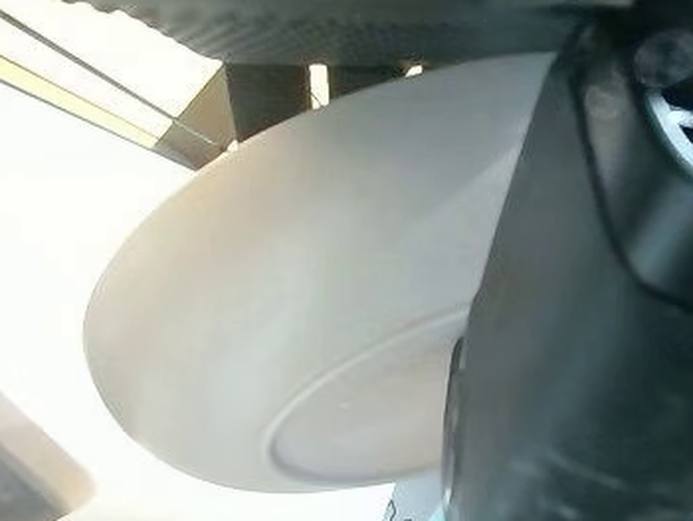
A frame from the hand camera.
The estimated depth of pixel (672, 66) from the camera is 6cm.
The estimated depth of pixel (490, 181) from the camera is 8cm.
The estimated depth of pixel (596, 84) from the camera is 6cm.
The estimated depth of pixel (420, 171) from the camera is 8cm.
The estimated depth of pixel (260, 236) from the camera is 9cm.
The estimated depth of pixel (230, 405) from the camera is 12cm.
